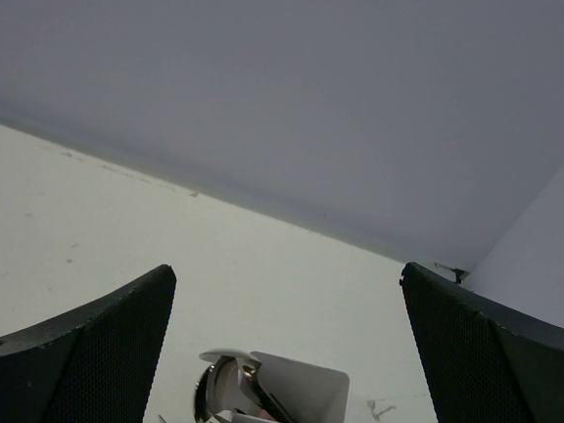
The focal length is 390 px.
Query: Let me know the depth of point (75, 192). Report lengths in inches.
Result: Roughly 23.9 inches.
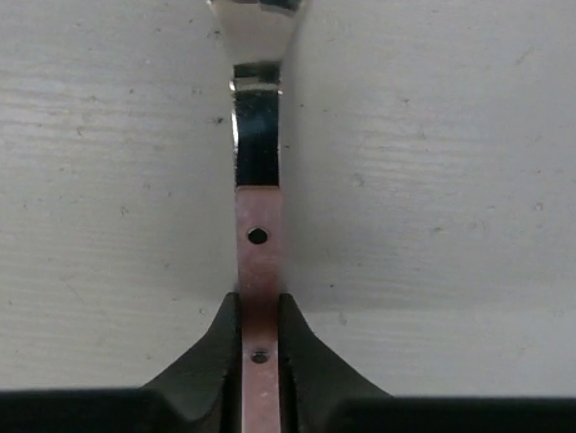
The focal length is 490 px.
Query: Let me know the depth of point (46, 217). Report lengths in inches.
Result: Roughly 5.3 inches.
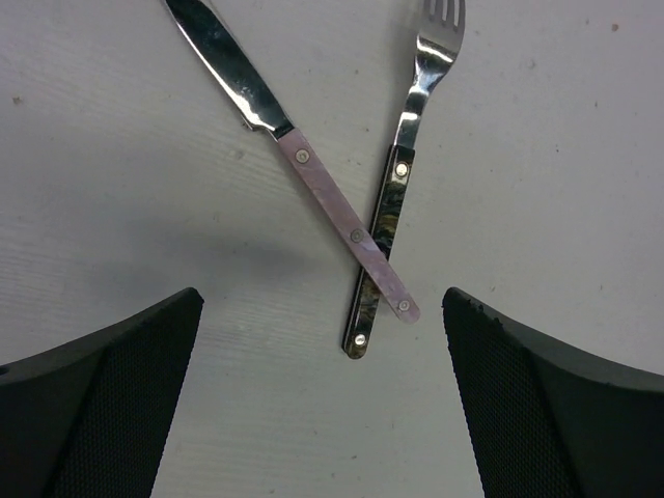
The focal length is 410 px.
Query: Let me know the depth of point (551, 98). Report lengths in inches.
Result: Roughly 9.6 inches.
